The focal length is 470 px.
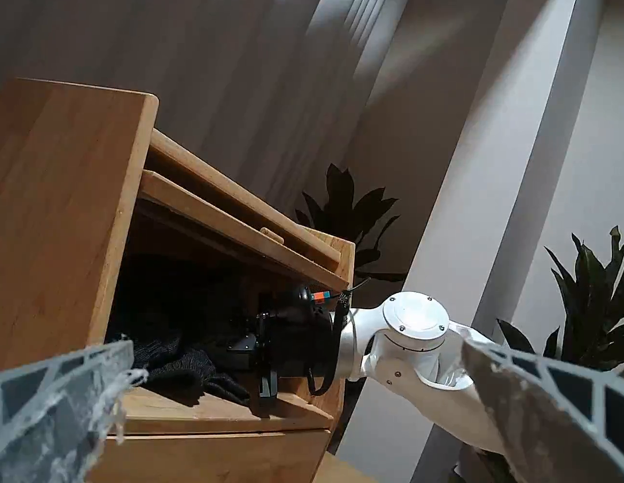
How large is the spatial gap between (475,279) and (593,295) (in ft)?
1.138

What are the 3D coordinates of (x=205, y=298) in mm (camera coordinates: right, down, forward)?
(-123, 67, 545)

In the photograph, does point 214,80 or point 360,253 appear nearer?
point 214,80

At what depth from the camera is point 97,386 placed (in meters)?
0.094

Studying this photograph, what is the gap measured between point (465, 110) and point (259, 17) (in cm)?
106.4

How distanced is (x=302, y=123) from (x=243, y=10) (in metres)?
0.507

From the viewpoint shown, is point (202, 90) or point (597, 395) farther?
point (202, 90)

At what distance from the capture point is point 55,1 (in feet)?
3.244

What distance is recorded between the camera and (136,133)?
0.338 m

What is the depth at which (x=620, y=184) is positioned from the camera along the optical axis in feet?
5.429

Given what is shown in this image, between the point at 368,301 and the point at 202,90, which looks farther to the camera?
the point at 368,301

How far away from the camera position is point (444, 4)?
2264 mm

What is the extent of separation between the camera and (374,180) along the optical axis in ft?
7.010

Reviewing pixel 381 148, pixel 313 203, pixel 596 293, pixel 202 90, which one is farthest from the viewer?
pixel 381 148

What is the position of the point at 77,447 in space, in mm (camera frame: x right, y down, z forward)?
(-44, 39, 85)

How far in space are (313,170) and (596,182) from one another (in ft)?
3.600

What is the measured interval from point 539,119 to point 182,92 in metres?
1.029

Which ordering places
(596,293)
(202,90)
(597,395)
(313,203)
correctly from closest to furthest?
1. (597,395)
2. (596,293)
3. (202,90)
4. (313,203)

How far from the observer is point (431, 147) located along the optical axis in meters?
2.092

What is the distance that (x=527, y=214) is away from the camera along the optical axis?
4.640 ft

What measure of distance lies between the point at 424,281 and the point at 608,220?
34.45 inches

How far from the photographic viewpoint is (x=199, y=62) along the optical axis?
1.375 m

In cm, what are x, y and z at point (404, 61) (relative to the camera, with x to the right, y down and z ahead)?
(45.9, -88.9, 227.0)
